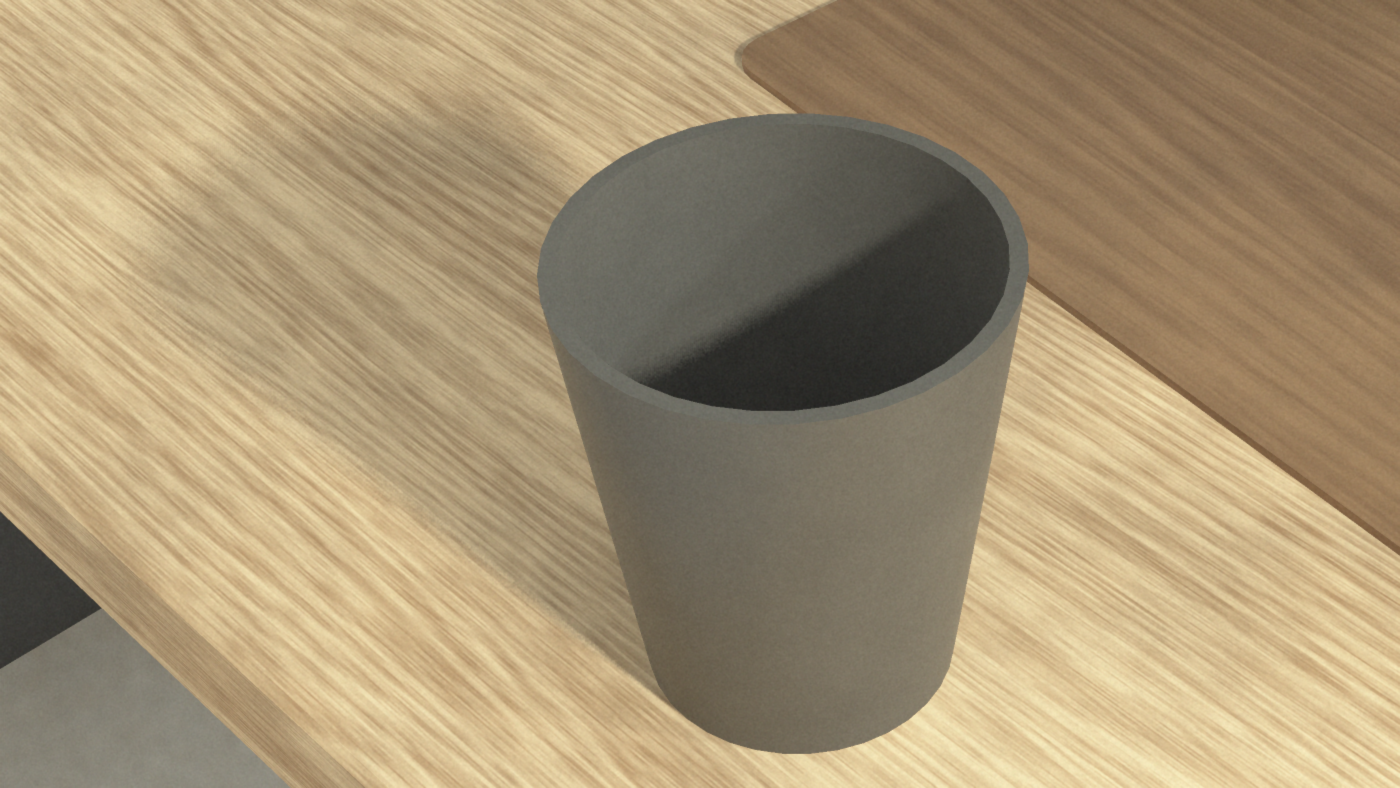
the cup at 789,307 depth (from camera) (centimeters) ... 50.8
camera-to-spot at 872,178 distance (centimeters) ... 49.0
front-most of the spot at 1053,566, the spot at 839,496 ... spot at 839,496
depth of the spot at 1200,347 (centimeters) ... 56.8
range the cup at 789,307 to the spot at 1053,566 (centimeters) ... 7.0
